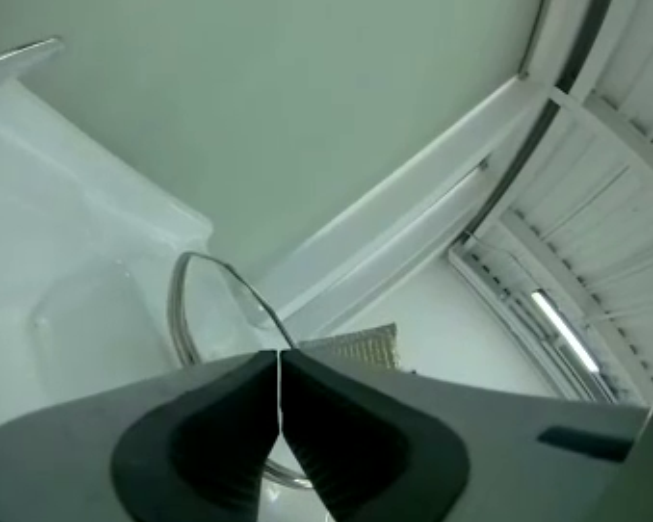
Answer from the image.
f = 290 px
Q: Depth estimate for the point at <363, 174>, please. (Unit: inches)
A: around 45.9 inches
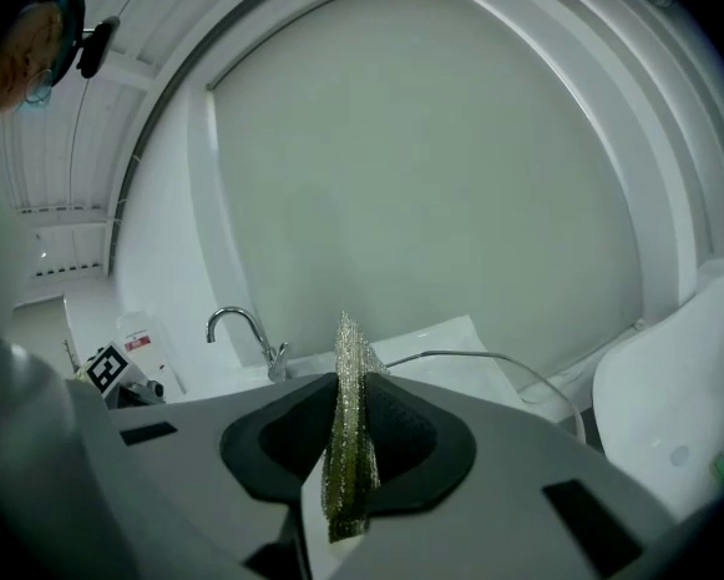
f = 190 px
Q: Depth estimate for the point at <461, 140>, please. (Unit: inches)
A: around 17.1 inches
